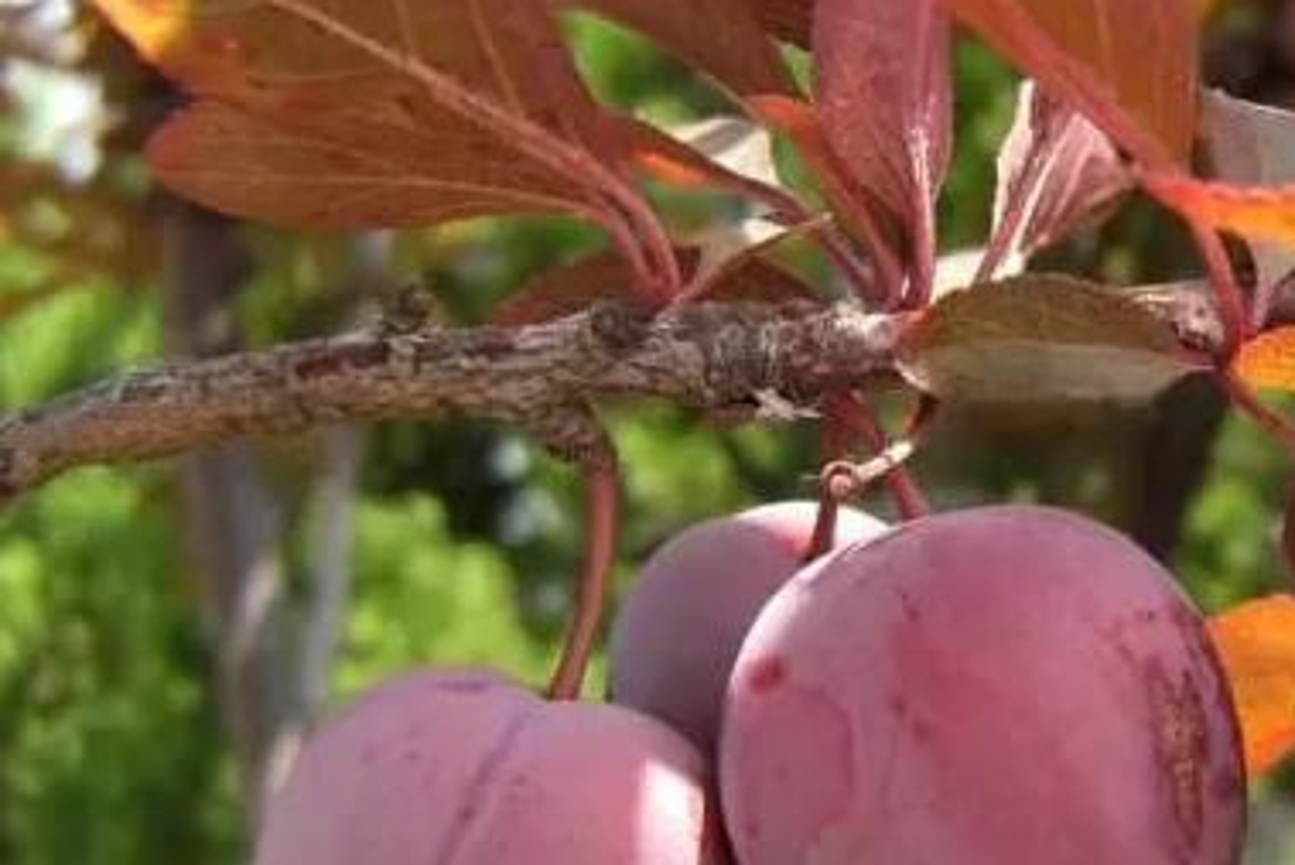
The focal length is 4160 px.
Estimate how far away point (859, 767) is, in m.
0.24
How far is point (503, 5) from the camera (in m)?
0.25
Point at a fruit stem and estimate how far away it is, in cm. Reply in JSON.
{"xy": [592, 572], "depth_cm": 26.6}
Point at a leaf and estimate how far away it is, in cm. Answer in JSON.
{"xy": [336, 35], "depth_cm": 24.9}
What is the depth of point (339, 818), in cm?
24.7
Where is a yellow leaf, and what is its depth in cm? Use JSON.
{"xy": [1272, 671], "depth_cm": 28.4}
